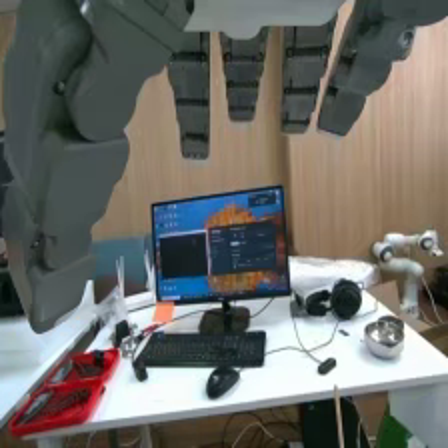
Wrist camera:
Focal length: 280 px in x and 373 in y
What would a ruler say the monitor is, lengthwise in cm? Number only. 53.9
depth of the monitor
Report lengths in cm. Number only. 109.9
Camera distance of the bowl seen at (385, 339) in cm? Number only. 81.0
Camera distance of the keyboard in cm? Number only. 98.8
